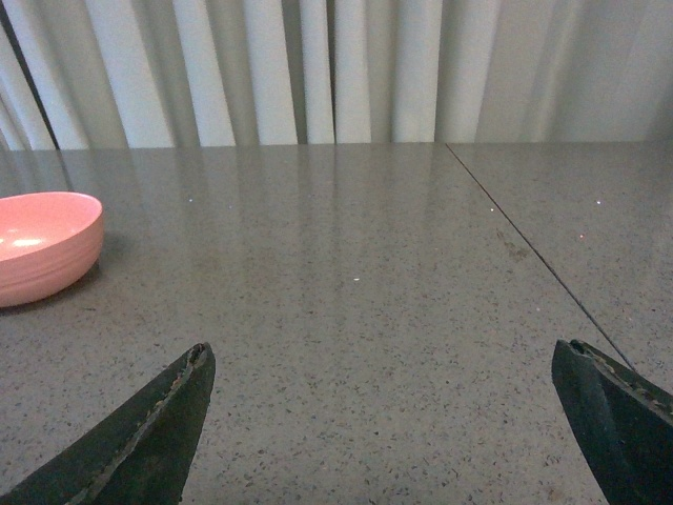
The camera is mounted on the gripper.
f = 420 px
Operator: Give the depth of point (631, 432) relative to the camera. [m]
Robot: approximately 0.077 m
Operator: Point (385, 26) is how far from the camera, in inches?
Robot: approximately 26.1 in
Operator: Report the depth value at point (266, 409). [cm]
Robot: approximately 23.8 cm
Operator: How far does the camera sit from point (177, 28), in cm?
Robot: approximately 64.5 cm
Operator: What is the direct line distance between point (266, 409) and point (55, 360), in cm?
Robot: approximately 15.1 cm
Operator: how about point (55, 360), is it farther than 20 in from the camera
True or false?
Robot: false
